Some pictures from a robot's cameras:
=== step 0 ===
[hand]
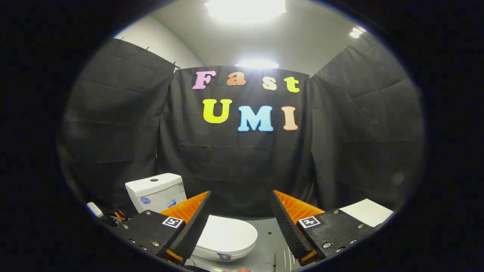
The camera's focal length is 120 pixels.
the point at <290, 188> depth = 112.5 cm
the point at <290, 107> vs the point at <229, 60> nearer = the point at <290, 107>
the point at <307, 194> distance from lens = 99.7 cm
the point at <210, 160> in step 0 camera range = 117.0 cm
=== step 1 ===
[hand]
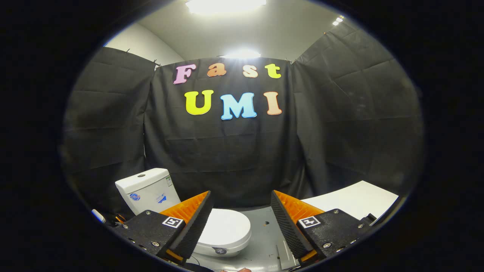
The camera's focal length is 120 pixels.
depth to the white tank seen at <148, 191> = 39.3 cm
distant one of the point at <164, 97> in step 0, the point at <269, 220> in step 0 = the point at <164, 97> in step 0
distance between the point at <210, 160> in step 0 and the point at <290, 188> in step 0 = 87.6 cm
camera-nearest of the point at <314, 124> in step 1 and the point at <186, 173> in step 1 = the point at <314, 124> in step 1
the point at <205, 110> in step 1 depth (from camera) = 119.4 cm
